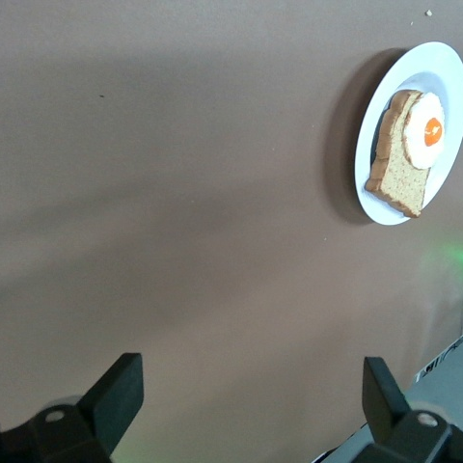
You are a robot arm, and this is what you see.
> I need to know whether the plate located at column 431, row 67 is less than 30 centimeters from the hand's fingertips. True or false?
false
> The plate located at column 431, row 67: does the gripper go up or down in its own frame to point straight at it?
up
